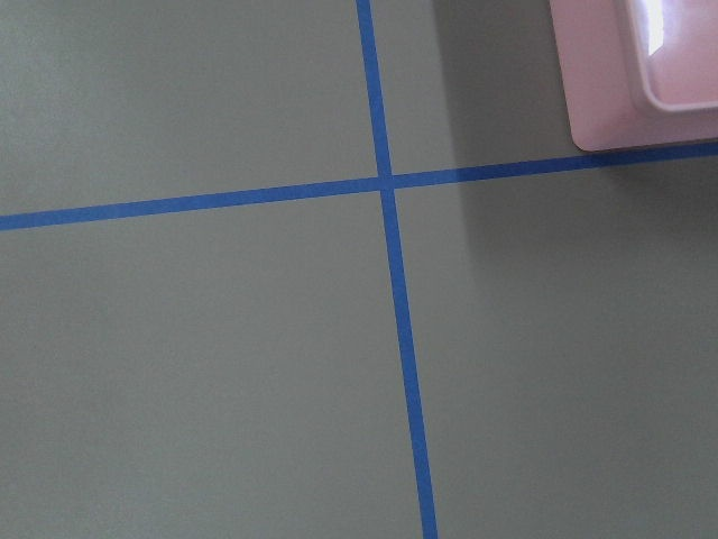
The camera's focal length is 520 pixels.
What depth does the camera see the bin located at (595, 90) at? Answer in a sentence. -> It's about 0.329 metres away.
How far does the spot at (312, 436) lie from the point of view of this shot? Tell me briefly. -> Around 0.352 metres.
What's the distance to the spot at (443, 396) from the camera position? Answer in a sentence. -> The spot at (443, 396) sits about 0.360 metres away.
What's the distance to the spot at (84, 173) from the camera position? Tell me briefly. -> 0.358 metres, roughly.
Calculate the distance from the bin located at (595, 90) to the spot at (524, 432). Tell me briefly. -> About 0.231 metres apart.
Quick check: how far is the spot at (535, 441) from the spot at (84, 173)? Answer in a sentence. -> That's roughly 0.361 metres.
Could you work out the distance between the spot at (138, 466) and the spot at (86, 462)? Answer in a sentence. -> They're about 0.034 metres apart.
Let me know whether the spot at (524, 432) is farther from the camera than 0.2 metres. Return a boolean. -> true
